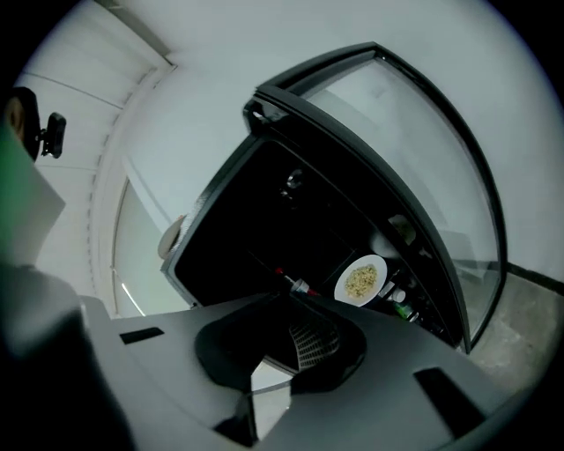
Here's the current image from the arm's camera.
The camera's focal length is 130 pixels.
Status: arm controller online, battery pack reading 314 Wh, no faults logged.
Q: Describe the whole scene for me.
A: A fisheye view looks past a gripper into a dark, open compartment with a clear-panelled door, set against a pale wall. Inside are a white plate of yellowish food and a cluster of small containers. The corners of the picture are black, and a patch of grey floor shows on the right.
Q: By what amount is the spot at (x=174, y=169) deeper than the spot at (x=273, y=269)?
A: around 0.106 meters
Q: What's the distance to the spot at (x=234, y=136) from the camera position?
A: around 0.525 meters
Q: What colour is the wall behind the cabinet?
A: The wall is white.
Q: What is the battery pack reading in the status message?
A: 314 Wh
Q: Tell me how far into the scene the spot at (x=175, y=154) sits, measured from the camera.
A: around 0.589 meters
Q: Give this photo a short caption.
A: A gripper reaches toward an open black cabinet with a glass door and a few items inside.
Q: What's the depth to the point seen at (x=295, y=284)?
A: around 0.461 meters
